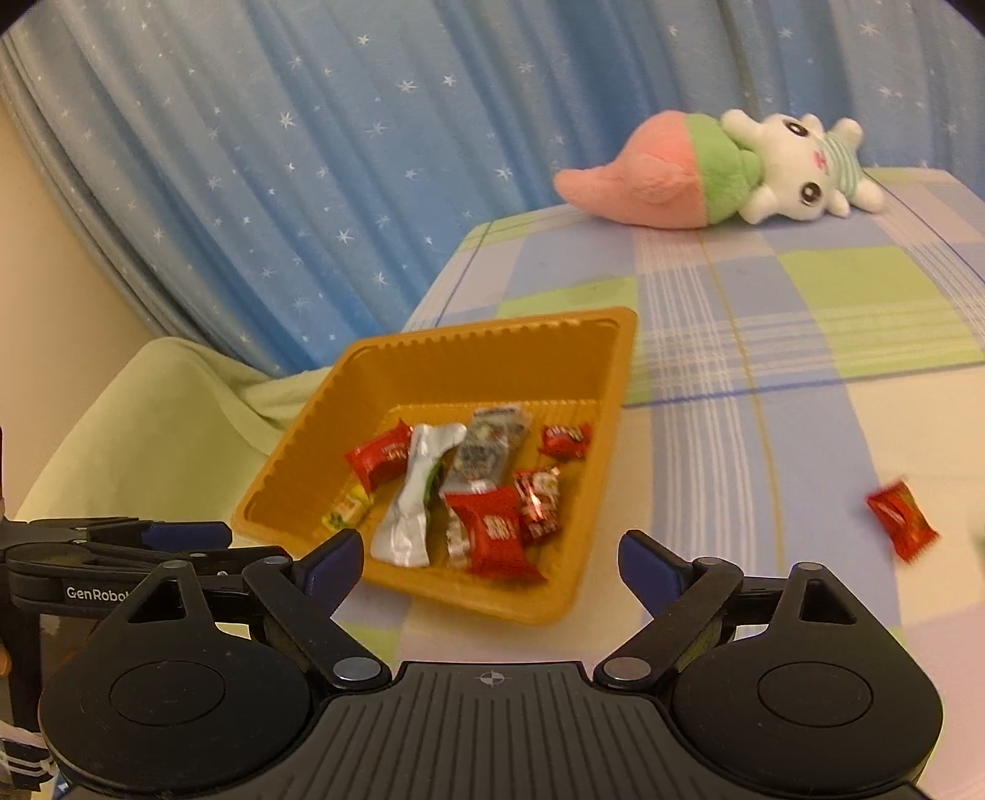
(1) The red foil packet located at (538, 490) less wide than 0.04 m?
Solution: Yes
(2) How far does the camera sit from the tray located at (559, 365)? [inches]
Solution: 13.3 in from the camera.
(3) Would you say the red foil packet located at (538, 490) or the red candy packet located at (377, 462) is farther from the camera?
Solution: It's the red candy packet.
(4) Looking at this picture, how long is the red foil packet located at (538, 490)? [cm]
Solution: around 4.5 cm
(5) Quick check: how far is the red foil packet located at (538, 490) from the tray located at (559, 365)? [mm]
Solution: Around 102 mm, point to point.
